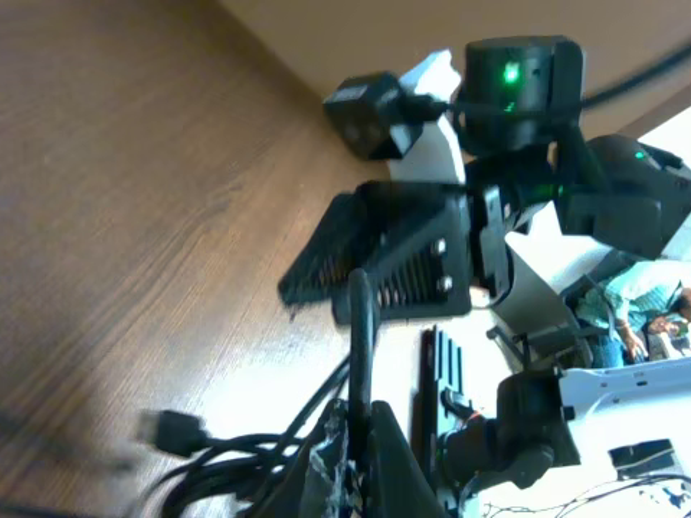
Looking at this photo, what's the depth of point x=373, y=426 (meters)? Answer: Around 0.079 m.
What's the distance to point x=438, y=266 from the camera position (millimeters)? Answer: 235 mm.
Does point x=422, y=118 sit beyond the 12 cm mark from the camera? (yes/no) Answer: Yes.
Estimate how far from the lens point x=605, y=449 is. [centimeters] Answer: 39.6 cm, roughly.
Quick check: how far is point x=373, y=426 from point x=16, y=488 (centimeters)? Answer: That's roughly 28.2 cm.
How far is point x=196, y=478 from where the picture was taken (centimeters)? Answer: Estimated at 33.2 cm.
